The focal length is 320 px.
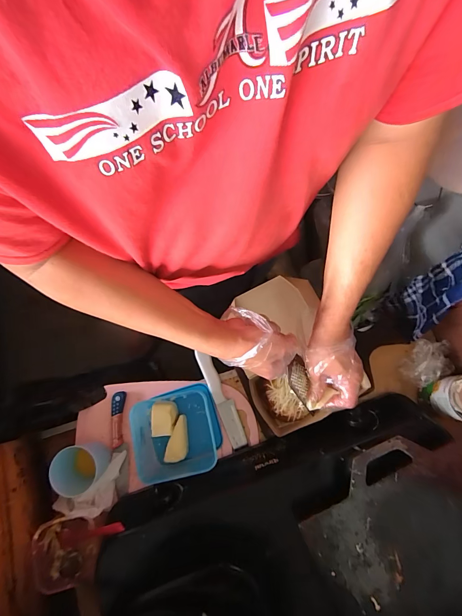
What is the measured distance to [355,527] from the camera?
43.4 cm

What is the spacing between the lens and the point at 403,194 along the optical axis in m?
0.357

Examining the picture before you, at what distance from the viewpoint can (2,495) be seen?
0.488 m

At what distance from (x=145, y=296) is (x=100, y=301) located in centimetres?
4.9

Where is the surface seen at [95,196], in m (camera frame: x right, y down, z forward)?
(-0.104, -0.085, 0.246)

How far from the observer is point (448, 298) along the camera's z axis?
1.718 ft

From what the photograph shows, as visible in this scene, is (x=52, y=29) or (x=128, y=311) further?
(x=128, y=311)

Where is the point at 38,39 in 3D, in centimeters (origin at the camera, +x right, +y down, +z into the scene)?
(-9.1, -12.7, 15.1)

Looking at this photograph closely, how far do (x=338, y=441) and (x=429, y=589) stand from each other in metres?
0.201

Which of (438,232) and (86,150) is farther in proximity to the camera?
(438,232)

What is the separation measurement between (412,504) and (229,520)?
0.907 ft

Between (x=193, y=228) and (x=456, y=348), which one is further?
(x=456, y=348)

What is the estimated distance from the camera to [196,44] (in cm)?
17.2

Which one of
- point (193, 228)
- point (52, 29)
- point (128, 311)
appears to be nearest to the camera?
point (52, 29)

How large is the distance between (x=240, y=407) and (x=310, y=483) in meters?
0.174

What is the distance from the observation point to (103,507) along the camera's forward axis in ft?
1.784

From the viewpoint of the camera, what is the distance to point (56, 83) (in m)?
0.167

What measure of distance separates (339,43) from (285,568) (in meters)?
0.638

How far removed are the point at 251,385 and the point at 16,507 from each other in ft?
1.382

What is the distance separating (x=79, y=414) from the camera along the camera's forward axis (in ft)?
2.036

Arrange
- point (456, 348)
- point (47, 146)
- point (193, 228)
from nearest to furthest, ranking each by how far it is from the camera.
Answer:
point (47, 146) → point (193, 228) → point (456, 348)

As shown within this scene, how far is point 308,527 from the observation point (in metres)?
0.436

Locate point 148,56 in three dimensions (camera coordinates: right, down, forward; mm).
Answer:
(-45, -135, 173)
